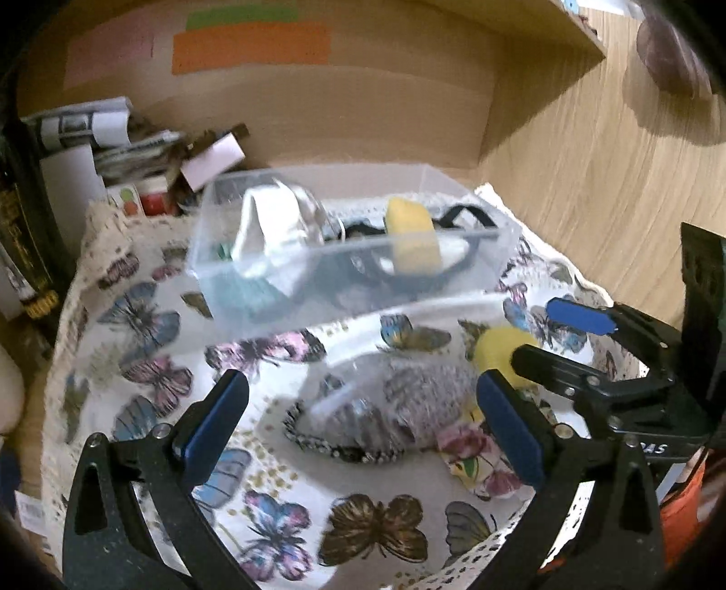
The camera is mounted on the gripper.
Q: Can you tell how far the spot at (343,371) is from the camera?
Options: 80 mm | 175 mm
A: 175 mm
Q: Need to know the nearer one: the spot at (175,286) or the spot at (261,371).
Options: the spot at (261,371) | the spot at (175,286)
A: the spot at (261,371)
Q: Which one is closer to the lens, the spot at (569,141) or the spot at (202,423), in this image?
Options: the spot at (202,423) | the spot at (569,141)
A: the spot at (202,423)
